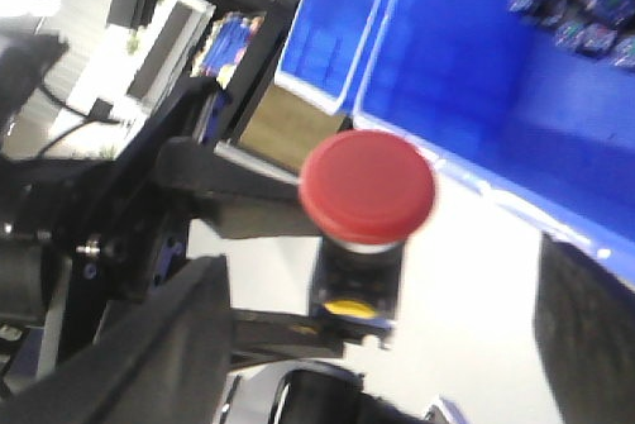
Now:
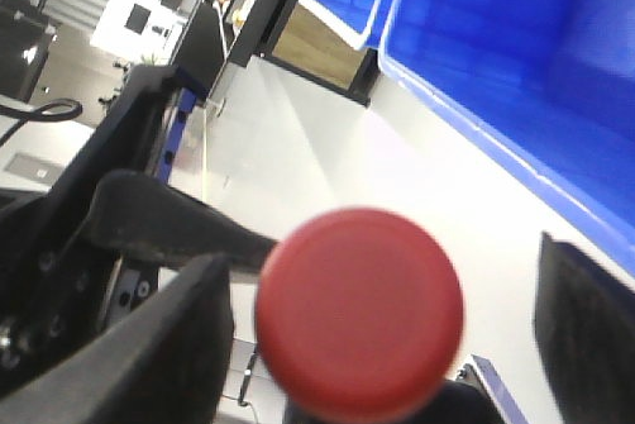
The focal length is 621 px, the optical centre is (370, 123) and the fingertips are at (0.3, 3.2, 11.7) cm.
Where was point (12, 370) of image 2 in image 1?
[90, 279]
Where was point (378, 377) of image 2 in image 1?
[382, 214]
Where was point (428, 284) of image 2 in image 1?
[414, 171]
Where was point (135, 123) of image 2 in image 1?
[181, 114]
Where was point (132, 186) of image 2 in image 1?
[188, 147]
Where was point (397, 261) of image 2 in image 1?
[394, 155]
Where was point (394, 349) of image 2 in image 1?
[392, 200]
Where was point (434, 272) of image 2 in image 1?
[418, 165]
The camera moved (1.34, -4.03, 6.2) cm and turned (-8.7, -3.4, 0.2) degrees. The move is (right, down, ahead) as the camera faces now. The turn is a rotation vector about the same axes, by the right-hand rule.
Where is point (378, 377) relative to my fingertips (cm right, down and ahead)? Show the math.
Same point in image 1: (382, 214)
Lens distortion: small
Without the rotation = (382, 214) rotated by (8.7, 3.4, -0.2) degrees = (419, 119)
Disparity in y = 119 - 377 = -258 px
Pixels from centre = 119 - 123 = -4 px
Depth = (focal length * move down - pixels from centre * move ahead) / disparity = (621 * (-4.03) - (-4) * 6.2) / (-258) = (-2502.63 - (-24.8)) / (-258) = -2477.83 / (-258) = 9.6 cm
Right of the camera = (x - centre x) * depth / focal length = (378 - 370) * 9.6 / 621 = 0.1 cm
Down from the camera = (y - centre y) * depth / focal length = (377 - 123) * 9.6 / 621 = 3.9 cm
From the fingertips = (right, down, depth) - fingertips = (0.1, 3.9, 9.6) - (0.3, 3.2, 11.7) = (-0.2, 0.7, -2.1) cm
Would the fingertips close on that exact spot? yes
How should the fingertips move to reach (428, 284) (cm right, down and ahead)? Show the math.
Same point in image 1: (414, 171)
Lens distortion: small
Without the rotation = (414, 171) rotated by (8.7, 3.4, -0.2) degrees = (451, 76)
Disparity in y = 76 - 284 = -208 px
Pixels from centre = 76 - 123 = -47 px
Depth = (focal length * move down - pixels from centre * move ahead) / disparity = (621 * (-4.03) - (-47) * 6.2) / (-208) = (-2502.63 - (-291.4)) / (-208) = -2211.23 / (-208) = 10.6 cm
Right of the camera = (x - centre x) * depth / focal length = (428 - 370) * 10.6 / 621 = 1.0 cm
Down from the camera = (y - centre y) * depth / focal length = (284 - 123) * 10.6 / 621 = 2.7 cm
From the fingertips = (right, down, depth) - fingertips = (1.0, 2.7, 10.6) - (0.3, 3.2, 11.7) = (0.7, -0.5, -1.1) cm
Would the fingertips close on that exact spot? yes
